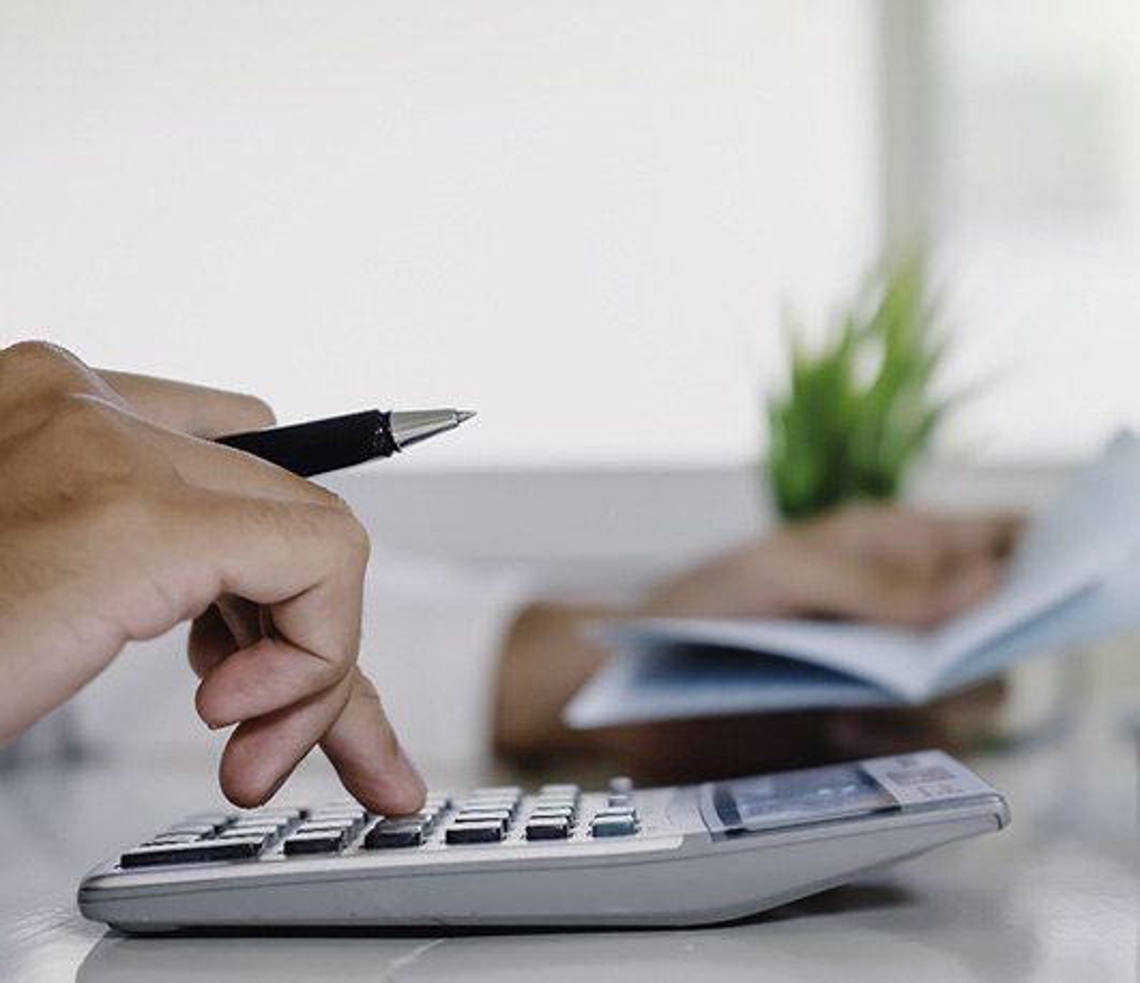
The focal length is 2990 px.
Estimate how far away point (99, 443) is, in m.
0.534
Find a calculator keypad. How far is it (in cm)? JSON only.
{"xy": [396, 831], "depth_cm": 57.9}
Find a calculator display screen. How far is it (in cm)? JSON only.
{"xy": [795, 799], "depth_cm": 60.1}
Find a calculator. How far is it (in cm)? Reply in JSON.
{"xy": [544, 855], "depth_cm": 55.8}
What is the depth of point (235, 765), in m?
0.581
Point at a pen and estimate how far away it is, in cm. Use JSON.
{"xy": [344, 438], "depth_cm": 58.3}
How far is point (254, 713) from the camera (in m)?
0.563
